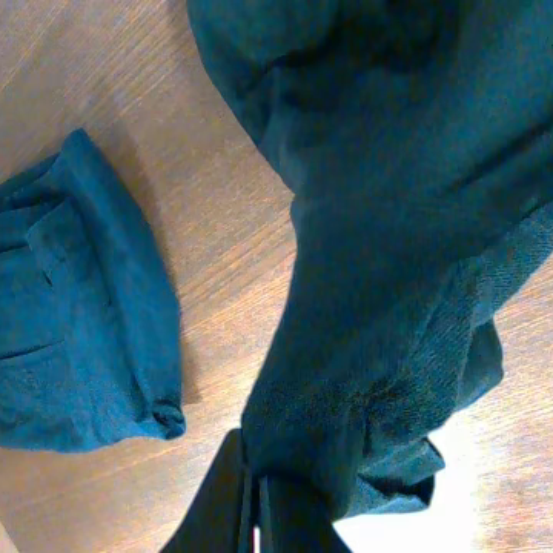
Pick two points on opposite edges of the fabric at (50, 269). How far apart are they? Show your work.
Real size ≈ 26.2 cm
Opposite edges: (16, 175), (112, 443)
Size in the image = √((112 - 16)² + (443 - 175)²) = 285 px
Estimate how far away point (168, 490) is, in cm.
50.2
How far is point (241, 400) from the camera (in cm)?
42.8
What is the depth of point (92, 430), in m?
0.45
